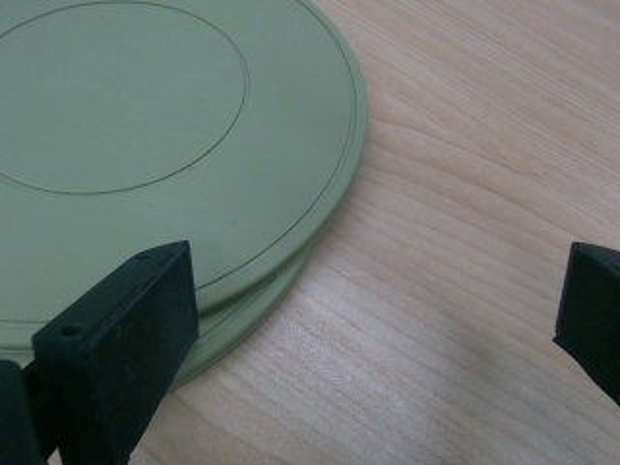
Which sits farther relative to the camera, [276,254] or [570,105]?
[570,105]

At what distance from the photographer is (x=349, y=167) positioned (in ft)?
0.434

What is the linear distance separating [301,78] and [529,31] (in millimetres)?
120

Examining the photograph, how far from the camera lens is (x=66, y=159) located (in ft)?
0.420

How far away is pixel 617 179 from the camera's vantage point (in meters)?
0.149

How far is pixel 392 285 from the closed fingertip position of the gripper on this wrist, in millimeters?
18

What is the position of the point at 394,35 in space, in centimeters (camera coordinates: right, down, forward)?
(3.7, -8.5, 18.0)

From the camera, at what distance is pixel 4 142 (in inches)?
5.07

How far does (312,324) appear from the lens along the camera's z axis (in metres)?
0.118

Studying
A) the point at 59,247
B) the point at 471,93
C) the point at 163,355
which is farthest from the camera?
the point at 471,93

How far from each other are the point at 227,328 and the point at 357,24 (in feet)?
0.467

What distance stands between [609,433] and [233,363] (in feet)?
0.338

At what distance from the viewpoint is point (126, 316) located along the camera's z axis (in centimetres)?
6.5

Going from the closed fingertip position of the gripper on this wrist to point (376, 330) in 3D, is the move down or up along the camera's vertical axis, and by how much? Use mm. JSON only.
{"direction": "down", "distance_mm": 21}

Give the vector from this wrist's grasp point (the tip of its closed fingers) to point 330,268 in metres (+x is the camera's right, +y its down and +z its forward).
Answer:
(-0.011, 0.004, 0.015)

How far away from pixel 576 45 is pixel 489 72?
0.053 metres

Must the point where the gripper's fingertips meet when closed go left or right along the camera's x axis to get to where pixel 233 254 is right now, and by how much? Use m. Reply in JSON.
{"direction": "left", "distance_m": 0.038}

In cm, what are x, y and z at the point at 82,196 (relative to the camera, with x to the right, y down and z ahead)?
(-6.3, -1.0, 12.2)

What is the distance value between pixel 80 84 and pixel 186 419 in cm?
9.9

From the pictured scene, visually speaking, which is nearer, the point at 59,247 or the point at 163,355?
the point at 163,355

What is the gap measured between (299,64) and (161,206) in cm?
7.4

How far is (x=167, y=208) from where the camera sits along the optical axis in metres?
0.112

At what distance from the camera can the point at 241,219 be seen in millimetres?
122

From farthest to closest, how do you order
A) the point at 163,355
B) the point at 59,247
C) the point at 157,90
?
the point at 157,90 → the point at 59,247 → the point at 163,355

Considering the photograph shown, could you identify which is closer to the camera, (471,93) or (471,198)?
(471,198)

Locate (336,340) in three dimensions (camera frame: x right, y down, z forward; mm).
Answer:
(7, 30, 116)

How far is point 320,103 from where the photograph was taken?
0.142 metres
